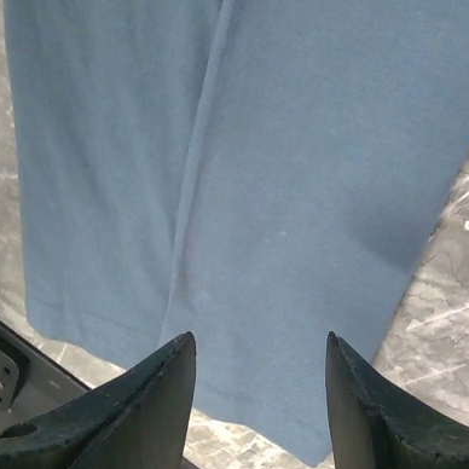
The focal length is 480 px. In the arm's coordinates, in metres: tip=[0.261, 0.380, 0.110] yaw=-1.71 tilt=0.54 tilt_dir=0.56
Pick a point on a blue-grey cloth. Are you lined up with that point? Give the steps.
Blue-grey cloth: at (239, 166)
Where the gripper would land: (336, 242)
Error right in the picture ≈ -0.049 m
Error up in the picture ≈ 0.033 m
Picture right, in the arm's axes = (cos(yaw), sin(yaw)) = (cos(-1.71), sin(-1.71)) = (-0.139, -0.990)
Picture up, in the arm's axes = (-sin(yaw), cos(yaw)) = (0.990, -0.139)
Move = error right × picture right + error up × picture up = -0.049 × (-0.139, -0.990) + 0.033 × (0.990, -0.139) = (0.039, 0.044) m
Target = tip + move = (0.261, 0.380) + (0.039, 0.044) = (0.300, 0.424) m
Length of the move = √(0.039² + 0.044²) = 0.059 m
Lined up (within 0.02 m)? 0.059 ≥ 0.02, so no
